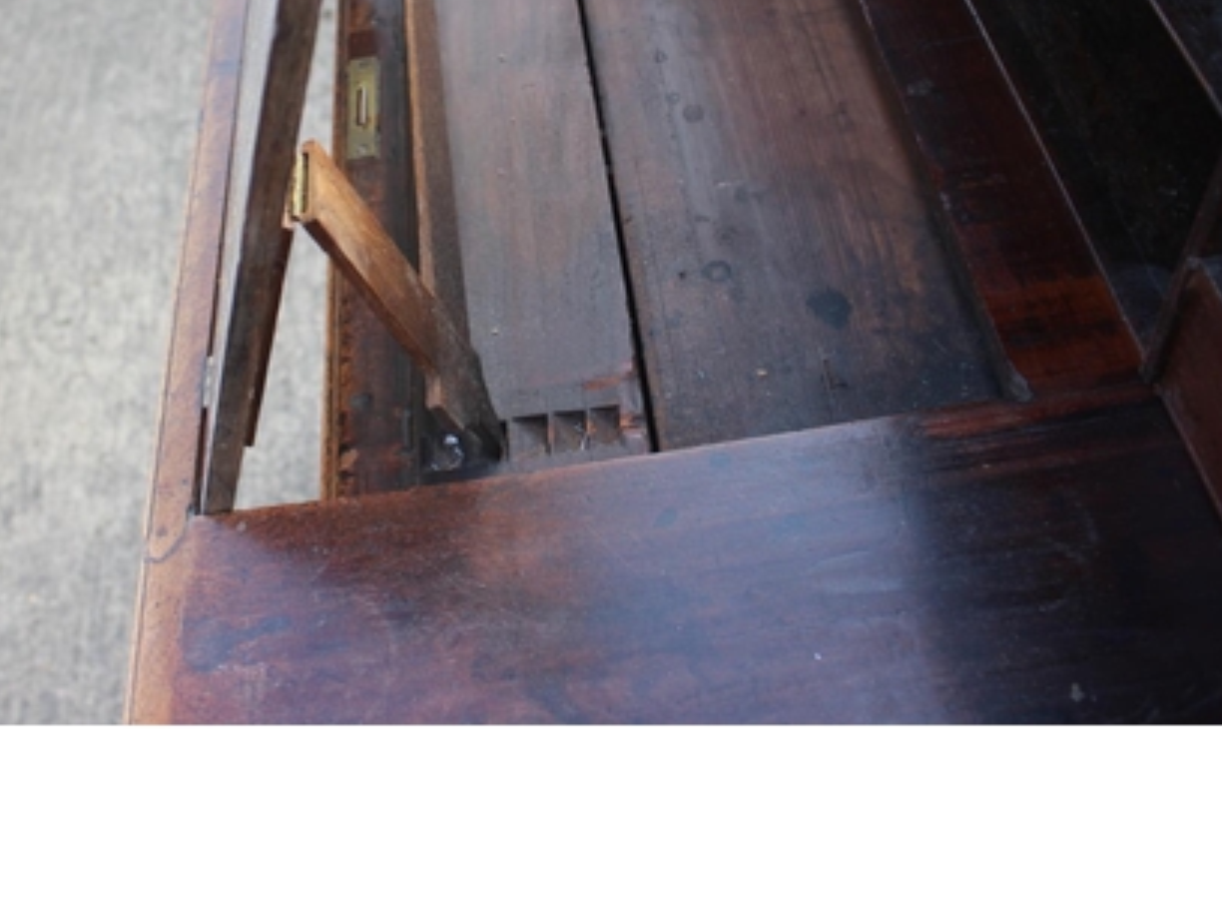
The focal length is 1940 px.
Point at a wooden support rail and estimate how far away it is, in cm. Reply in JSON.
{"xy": [393, 292], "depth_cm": 99.0}
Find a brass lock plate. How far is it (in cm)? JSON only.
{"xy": [363, 109], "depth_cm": 130.7}
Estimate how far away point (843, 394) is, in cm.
110.6
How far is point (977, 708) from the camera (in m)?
0.922
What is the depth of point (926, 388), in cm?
109.9
